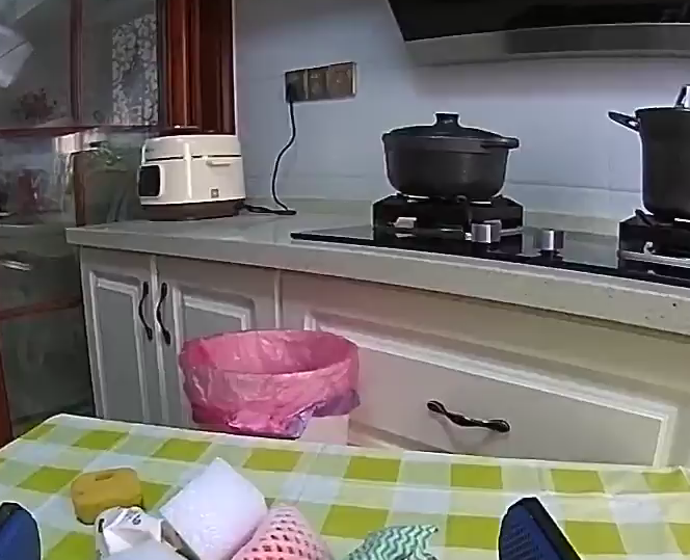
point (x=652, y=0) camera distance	98.2 cm
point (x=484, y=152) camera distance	107.0 cm
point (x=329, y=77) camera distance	168.8 cm
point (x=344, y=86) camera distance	165.9 cm
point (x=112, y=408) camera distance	156.9 cm
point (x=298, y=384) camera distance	78.7 cm
